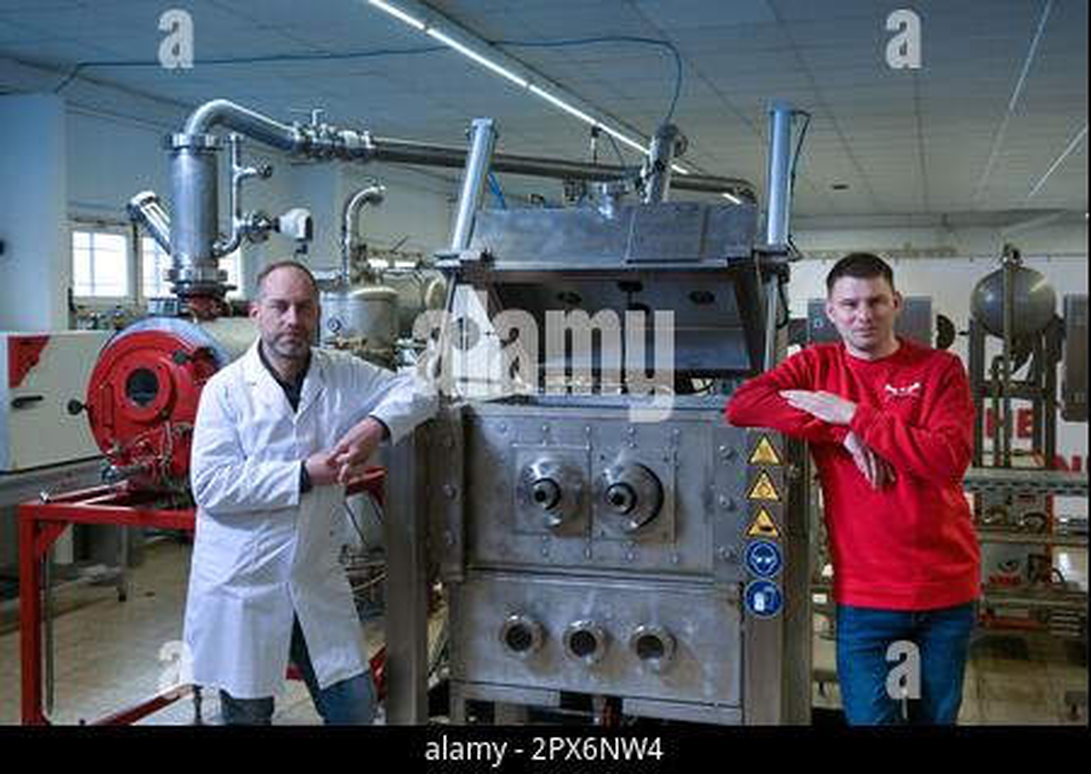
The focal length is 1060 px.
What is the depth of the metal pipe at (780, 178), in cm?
218.2
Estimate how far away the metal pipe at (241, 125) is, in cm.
329.5
